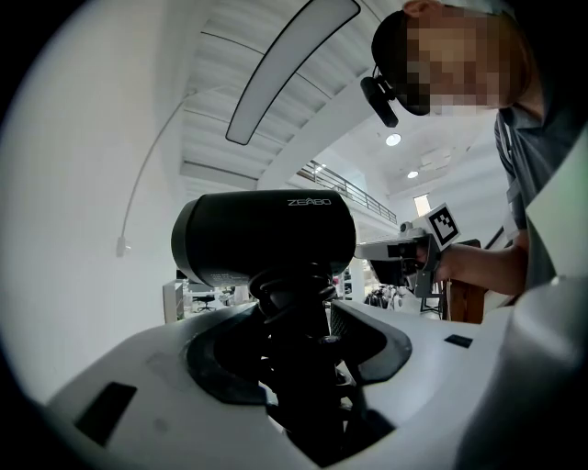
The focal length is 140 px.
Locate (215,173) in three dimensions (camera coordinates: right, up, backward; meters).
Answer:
(-1.137, 0.892, -1.722)

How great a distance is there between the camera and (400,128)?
325.5 centimetres

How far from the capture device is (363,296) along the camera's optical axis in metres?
3.01

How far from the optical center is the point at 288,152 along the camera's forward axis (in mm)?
1487

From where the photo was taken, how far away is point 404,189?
6.13 metres

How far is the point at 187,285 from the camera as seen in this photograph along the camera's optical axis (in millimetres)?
3400

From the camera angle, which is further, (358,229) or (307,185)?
(358,229)

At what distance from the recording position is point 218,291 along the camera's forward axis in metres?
3.95

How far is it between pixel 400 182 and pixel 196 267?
8475 mm

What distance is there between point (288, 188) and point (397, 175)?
6564 mm

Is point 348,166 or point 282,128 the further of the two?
point 348,166

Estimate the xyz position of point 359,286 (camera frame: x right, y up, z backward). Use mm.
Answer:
(1577, -1266, -3117)

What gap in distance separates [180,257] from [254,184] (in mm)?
2198

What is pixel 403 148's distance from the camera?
13.103 ft

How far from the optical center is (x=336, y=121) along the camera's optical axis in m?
1.00

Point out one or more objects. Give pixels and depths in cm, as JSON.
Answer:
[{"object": "barrel", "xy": [266, 233], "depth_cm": 9.8}]

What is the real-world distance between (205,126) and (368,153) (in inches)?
214.54

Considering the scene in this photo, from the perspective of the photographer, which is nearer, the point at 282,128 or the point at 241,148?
the point at 282,128
